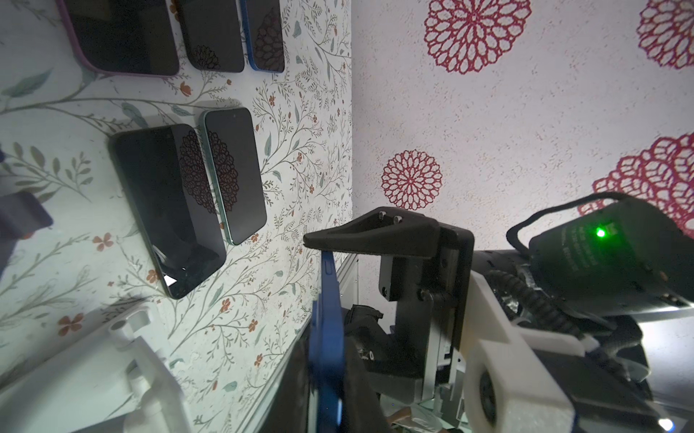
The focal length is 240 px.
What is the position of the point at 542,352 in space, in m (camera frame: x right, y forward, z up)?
(0.085, 0.094, -0.050)

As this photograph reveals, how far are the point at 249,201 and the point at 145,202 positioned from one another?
4.86 inches

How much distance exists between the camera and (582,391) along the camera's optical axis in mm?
78

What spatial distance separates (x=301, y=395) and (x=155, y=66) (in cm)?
24.3

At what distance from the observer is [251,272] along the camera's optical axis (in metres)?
0.341

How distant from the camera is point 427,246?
0.143m

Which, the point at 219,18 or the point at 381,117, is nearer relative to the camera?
the point at 219,18

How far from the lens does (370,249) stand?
0.146 metres

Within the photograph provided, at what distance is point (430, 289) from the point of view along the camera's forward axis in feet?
0.513

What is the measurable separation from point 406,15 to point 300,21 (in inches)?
14.00

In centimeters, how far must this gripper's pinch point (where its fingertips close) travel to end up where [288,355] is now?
42.6

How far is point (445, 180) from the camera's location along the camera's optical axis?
0.686 m

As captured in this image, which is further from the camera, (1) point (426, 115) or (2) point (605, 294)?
(1) point (426, 115)

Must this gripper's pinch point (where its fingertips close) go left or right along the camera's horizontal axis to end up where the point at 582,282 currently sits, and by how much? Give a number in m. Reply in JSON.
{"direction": "right", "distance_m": 0.150}

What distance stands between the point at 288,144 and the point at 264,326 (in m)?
0.275

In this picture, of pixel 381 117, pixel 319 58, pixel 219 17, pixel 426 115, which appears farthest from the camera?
pixel 381 117

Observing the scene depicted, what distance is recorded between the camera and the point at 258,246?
0.350 m

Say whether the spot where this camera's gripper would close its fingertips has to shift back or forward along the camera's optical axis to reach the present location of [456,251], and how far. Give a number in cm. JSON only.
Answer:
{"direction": "forward", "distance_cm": 5.7}

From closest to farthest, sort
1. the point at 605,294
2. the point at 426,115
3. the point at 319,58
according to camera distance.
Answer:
the point at 605,294, the point at 319,58, the point at 426,115

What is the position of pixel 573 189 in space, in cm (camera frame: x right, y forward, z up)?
(59.7, 58.2, 5.7)

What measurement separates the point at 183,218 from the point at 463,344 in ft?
0.811

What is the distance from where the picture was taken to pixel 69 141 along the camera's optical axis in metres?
0.159

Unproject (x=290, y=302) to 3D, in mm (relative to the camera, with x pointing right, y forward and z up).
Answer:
(-66, 451, -153)

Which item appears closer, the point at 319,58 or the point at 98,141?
the point at 98,141

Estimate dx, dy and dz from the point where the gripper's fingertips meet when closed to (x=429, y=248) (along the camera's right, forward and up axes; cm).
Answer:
(6.2, 4.9, 3.2)

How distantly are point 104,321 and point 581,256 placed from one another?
32.6cm

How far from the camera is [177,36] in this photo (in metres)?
0.216
